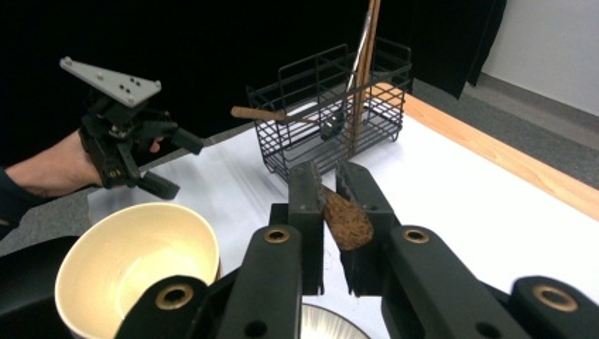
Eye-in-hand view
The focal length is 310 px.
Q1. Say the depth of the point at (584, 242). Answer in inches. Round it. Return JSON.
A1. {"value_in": 13}

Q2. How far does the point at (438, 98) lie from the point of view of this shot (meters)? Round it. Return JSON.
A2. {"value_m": 1.73}

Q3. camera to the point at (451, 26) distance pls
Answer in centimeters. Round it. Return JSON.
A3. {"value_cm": 125}

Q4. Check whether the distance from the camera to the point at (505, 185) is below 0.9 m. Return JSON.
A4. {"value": true}

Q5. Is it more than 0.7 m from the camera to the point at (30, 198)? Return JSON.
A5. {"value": false}

